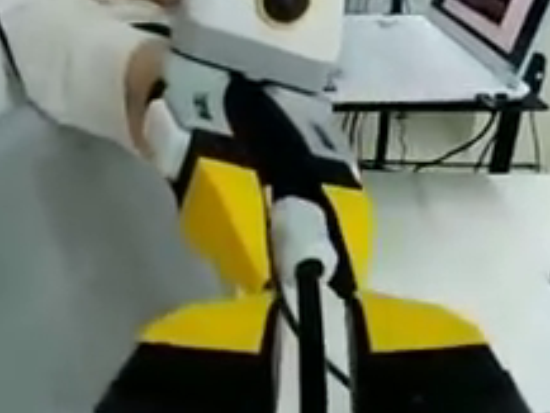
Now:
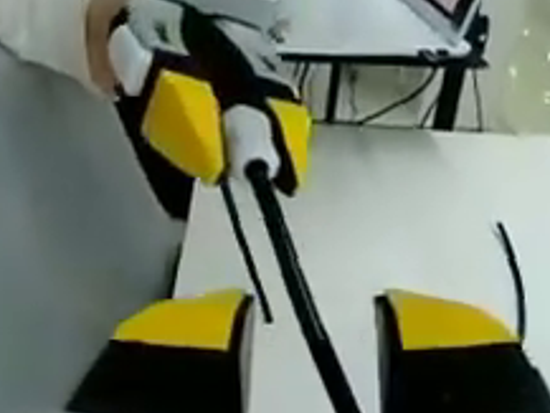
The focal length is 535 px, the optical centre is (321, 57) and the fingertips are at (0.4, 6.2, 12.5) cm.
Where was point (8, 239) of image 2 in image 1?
[47, 313]
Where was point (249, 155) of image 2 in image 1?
[301, 255]
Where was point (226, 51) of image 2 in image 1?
[277, 124]
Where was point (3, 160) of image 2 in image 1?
[40, 229]
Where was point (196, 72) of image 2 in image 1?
[239, 157]
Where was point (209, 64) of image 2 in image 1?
[255, 145]
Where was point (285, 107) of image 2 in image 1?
[342, 193]
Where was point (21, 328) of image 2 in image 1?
[59, 402]
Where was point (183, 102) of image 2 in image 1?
[223, 198]
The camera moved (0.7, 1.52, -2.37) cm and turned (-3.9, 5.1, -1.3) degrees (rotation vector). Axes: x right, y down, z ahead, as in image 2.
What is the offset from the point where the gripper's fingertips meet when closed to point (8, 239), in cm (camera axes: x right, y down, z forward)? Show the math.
Same point in image 1: (47, 313)
Lens distortion: too large to triangulate
Estimated depth ≈ 28.0 cm
Right of the camera ≈ -19.6 cm
Down from the camera ≈ 11.5 cm
From the fingertips = (right, down, depth) - fingertips = (-19.6, 11.5, 28.0) - (0.4, 6.2, 12.5) = (-20.0, 5.3, 15.5) cm
If I closed now, would that point be between the fingertips? no
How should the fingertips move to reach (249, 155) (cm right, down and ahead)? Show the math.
Same point in image 1: (301, 255)
Lens distortion: too large to triangulate
Estimated depth ≈ 18.5 cm
Right of the camera = (x - centre x) × depth / focal length = (249 - 321) × 18.5 / 535 = -2.5 cm
Down from the camera = (y - centre y) × depth / focal length = (155 - 57) × 18.5 / 535 = 3.4 cm
From the fingertips = (right, down, depth) - fingertips = (-2.5, 3.4, 18.5) - (0.4, 6.2, 12.5) = (-2.9, -2.8, 6.0) cm
If I closed now, would that point be between the fingertips? no
